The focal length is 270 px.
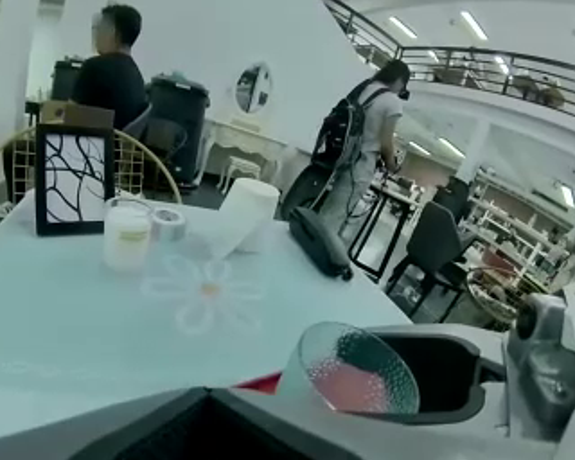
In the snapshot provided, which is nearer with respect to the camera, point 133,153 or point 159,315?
point 159,315

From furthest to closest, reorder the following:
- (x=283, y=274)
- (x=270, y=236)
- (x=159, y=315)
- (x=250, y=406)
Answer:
(x=270, y=236), (x=283, y=274), (x=159, y=315), (x=250, y=406)

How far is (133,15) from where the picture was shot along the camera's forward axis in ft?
3.245

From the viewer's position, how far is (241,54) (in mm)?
2694

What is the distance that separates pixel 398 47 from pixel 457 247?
182.33 inches

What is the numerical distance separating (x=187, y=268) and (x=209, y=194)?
243.8 centimetres

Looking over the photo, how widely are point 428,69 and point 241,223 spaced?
5.444 meters

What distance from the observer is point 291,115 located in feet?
10.719

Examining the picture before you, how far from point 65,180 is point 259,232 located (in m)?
0.294

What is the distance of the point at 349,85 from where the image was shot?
346.9cm

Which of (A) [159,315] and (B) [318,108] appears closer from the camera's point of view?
(A) [159,315]

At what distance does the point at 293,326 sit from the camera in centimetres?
31.7

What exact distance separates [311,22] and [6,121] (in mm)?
3297

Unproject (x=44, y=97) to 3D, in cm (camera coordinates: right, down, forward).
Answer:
(-257.0, -160.5, 209.8)

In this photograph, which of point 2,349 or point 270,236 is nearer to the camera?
point 2,349

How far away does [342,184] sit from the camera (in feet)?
5.070

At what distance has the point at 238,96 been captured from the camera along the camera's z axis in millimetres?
2864

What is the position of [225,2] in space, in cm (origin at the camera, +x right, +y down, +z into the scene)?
(-47.9, -238.5, 238.0)

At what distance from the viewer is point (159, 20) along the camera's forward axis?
2148 millimetres

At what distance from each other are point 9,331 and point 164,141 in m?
2.156

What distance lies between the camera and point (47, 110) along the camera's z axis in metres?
1.397

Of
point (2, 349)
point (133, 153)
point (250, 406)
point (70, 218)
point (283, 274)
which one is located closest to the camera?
point (250, 406)

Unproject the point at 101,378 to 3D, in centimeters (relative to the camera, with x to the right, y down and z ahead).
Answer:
(-13.3, 11.2, 15.1)
